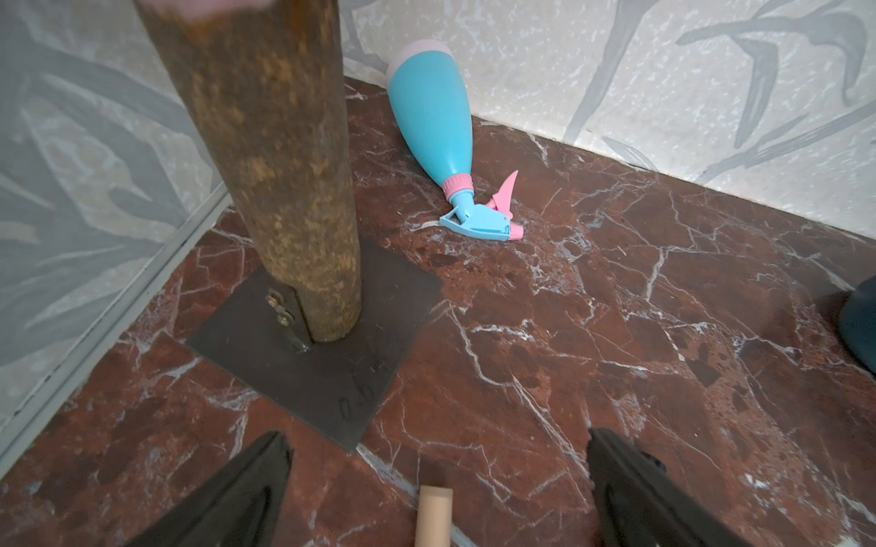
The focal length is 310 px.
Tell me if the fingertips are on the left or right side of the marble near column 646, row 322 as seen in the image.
left
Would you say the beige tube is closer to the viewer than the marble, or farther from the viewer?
closer
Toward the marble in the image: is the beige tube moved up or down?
up
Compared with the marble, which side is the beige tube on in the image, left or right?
left
